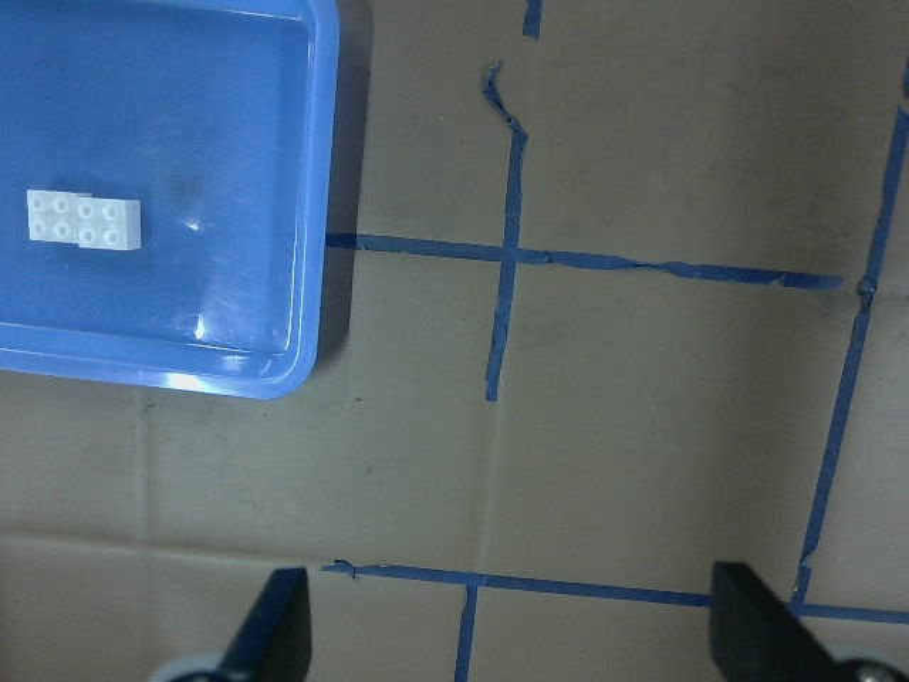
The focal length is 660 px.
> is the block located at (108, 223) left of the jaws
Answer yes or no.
Yes.
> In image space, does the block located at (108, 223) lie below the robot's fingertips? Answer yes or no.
No.
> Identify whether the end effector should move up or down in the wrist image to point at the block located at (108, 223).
Up.
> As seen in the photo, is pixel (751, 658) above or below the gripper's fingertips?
Below.
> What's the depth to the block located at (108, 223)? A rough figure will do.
415 millimetres.
